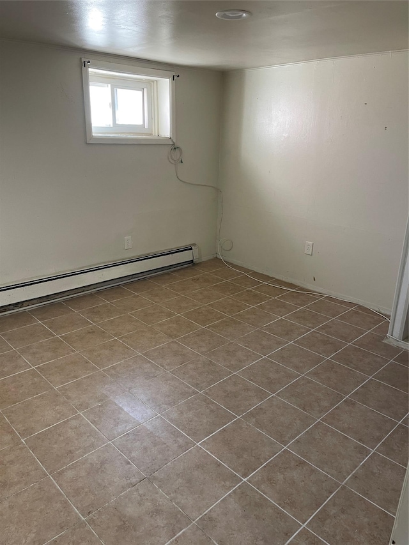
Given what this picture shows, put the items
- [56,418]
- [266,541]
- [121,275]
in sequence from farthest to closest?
[121,275], [56,418], [266,541]

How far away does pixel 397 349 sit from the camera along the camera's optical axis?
279cm

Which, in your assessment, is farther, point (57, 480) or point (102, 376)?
point (102, 376)

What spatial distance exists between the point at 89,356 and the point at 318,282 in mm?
2169

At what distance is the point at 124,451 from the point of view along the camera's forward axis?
1.83m

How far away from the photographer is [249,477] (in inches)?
67.4

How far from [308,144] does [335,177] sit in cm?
40

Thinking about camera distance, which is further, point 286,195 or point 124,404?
point 286,195

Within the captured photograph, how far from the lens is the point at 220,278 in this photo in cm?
405

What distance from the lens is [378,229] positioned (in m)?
3.23

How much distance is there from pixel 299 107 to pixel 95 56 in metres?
1.74

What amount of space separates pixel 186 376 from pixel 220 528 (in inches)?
38.8

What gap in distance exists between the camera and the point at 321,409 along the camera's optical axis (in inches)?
84.5

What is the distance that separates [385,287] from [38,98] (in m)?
3.05

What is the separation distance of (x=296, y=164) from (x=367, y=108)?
2.46 ft

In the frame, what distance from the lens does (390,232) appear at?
3174 millimetres

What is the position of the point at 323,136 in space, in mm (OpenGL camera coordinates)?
(1005, 1154, -3449)

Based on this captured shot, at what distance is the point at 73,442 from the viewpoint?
1.87 m

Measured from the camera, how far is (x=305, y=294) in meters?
3.69

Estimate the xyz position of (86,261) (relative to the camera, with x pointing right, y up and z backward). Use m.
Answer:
(-1.04, 0.10, -3.59)

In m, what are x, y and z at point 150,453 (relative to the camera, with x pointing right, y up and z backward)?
(-0.24, -0.81, -1.82)

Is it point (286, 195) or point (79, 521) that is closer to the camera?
point (79, 521)

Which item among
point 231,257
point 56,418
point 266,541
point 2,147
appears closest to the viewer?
point 266,541
